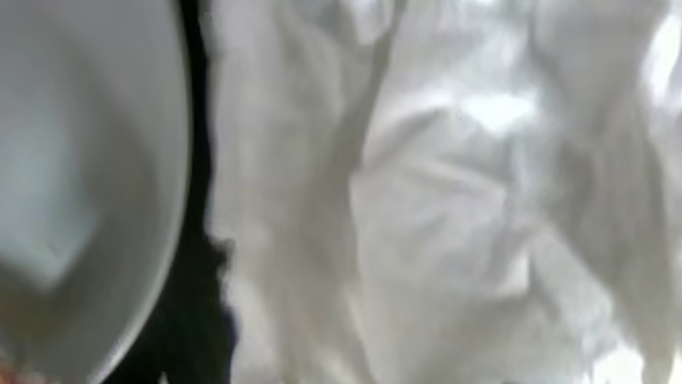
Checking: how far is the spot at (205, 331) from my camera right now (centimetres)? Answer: 15.8 cm
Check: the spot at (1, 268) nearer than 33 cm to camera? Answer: Yes
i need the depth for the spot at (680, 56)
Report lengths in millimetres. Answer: 112 mm
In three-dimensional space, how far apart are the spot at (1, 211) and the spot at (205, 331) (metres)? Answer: 0.050 m
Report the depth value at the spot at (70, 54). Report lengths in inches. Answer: 5.3 in
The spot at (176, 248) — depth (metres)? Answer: 0.150 m
